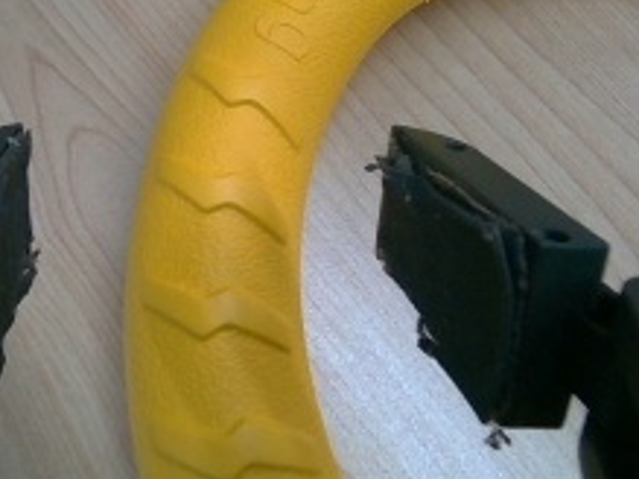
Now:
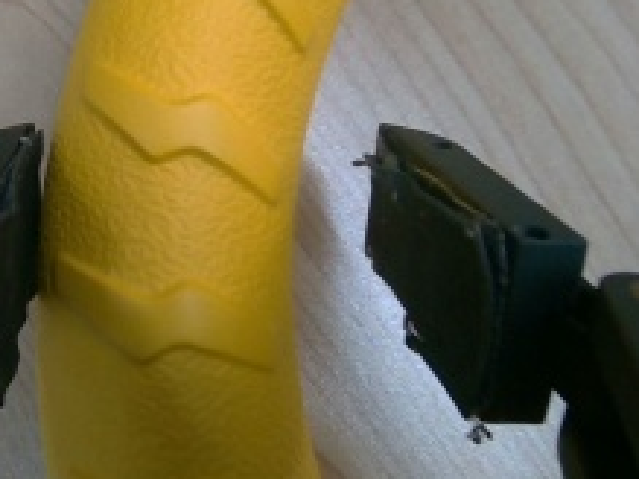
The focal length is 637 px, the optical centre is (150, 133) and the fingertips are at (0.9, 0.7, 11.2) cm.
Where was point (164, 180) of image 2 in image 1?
[213, 224]
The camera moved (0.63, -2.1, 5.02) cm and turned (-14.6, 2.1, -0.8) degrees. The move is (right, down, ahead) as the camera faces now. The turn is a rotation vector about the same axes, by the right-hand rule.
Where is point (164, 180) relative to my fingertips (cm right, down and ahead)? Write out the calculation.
Same point in image 1: (213, 224)
Lens distortion: small
With the camera's turn undone = (213, 224) rotated by (14.6, -2.1, 0.8) degrees = (189, 61)
Parallax in y = 61 - 180 = -119 px
Pixels from centre = 61 - 133 = -72 px
Depth = (focal length * move down - pixels from centre * move ahead) / parallax = (637 * (-2.1) - (-72) * 5.02) / (-119) = (-1337.7 - (-361.44)) / (-119) = -976.26 / (-119) = 8.2 cm
Right of the camera = (x - centre x) * depth / focal length = (164 - 150) * 8.2 / 637 = 0.2 cm
Down from the camera = (y - centre y) * depth / focal length = (180 - 133) * 8.2 / 637 = 0.6 cm
Offset = (right, down, depth) - fingertips = (0.2, 0.6, 8.2) - (0.9, 0.7, 11.2) = (-0.7, -0.1, -3.0) cm
Between the fingers? maybe
